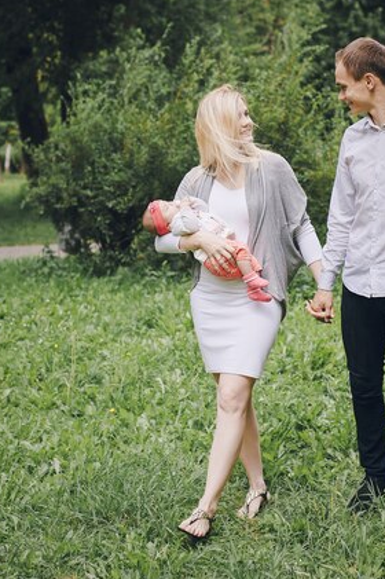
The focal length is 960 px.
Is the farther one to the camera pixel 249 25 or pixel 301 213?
pixel 249 25

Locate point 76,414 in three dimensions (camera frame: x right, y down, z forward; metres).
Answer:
(-0.77, 0.83, 6.45)

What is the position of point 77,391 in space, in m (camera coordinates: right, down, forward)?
(-0.80, 0.71, 6.78)

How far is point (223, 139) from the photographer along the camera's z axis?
4.44 m

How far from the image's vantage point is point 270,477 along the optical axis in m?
5.11

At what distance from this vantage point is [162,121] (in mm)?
11470

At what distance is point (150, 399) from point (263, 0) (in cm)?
2007

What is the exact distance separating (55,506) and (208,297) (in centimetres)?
127

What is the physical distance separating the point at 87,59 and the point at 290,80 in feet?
29.2

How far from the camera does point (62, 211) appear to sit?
38.4ft

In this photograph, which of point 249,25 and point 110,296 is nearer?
point 110,296

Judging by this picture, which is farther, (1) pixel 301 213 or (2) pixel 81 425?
(2) pixel 81 425

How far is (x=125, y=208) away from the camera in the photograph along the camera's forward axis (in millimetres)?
11369

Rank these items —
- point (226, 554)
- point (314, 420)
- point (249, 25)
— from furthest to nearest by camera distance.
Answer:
point (249, 25) → point (314, 420) → point (226, 554)

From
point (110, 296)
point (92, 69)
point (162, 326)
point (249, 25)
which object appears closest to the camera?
point (162, 326)

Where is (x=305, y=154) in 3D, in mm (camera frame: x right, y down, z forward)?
(1342, -1593, 11312)

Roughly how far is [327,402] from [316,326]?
209 cm

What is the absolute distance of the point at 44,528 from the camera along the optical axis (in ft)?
14.9

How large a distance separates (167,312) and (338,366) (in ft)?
7.22

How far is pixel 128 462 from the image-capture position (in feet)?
17.3

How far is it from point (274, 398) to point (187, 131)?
19.0ft

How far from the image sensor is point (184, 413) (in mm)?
6158

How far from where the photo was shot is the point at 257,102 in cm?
1124
